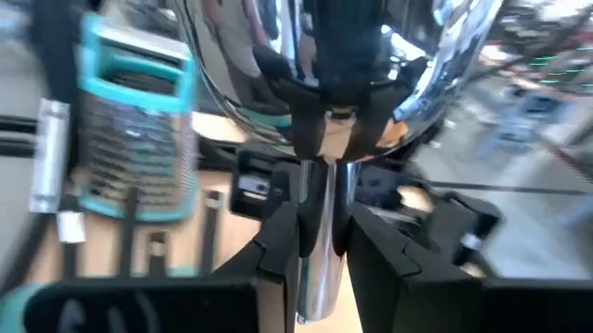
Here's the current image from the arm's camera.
(1) distance from camera to the shiny bowl @ 343,64? Use cm. Tell me briefly.
Solution: 6.2 centimeters, roughly.
(2) What is the depth separation between the point at 440,226 and the point at 135,140, the farther of the two? Use cm. Tell me briefly.
Solution: Looks like 16.2 centimeters.
(3) I'm trying to tell which is farther from the camera, the point at 157,263 or the point at 510,272. Answer in a sentence.
Solution: That's the point at 510,272.
(4) From where the camera sits, does the point at 245,263 lie nearer than the point at 79,79?
Solution: Yes.
(5) how far between the point at 245,263 and the shiny bowl @ 343,64
Use cm. Tell me briefly.
Solution: 4.6 centimeters
(6) what depth is the point at 75,34 at
Use cm. Tell me briefly.
Solution: 37.0 centimeters from the camera.
